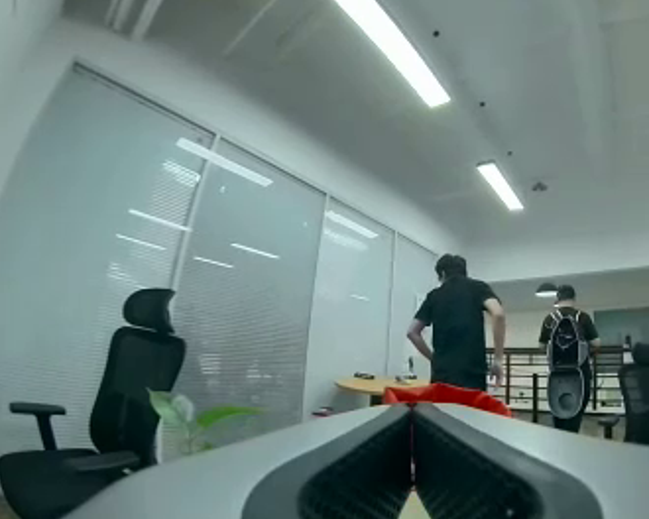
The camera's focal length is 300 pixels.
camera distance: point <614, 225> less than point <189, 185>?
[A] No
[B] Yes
A
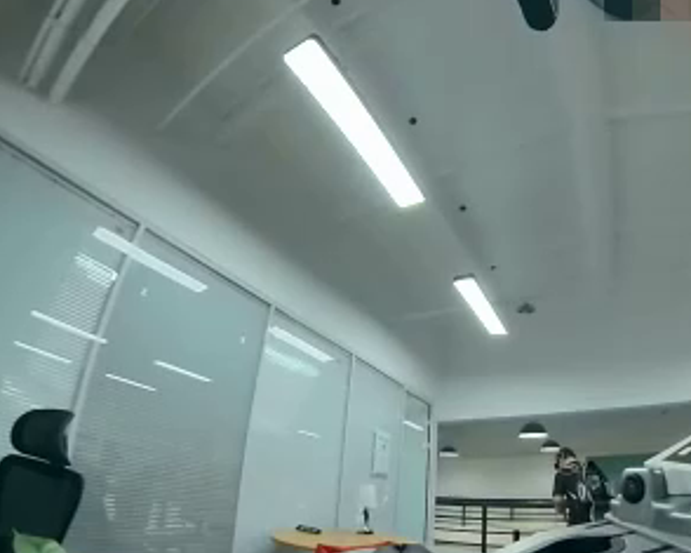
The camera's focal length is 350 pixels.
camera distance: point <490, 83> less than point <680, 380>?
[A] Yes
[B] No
A
